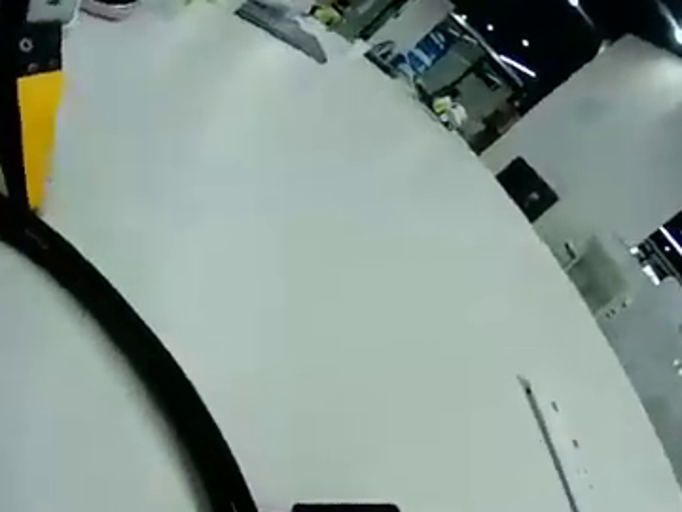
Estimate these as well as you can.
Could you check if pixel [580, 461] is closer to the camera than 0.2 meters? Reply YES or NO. NO
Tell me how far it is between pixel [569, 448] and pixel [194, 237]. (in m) roughly 0.283 meters
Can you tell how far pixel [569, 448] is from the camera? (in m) roughly 0.235 meters
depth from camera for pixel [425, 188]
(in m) roughly 0.461 meters
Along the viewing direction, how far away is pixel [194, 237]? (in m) roughly 0.164 meters
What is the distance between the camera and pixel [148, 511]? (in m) roughly 0.078 meters
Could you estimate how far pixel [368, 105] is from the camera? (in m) roughly 0.626 meters
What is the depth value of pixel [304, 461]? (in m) roughly 0.118 meters
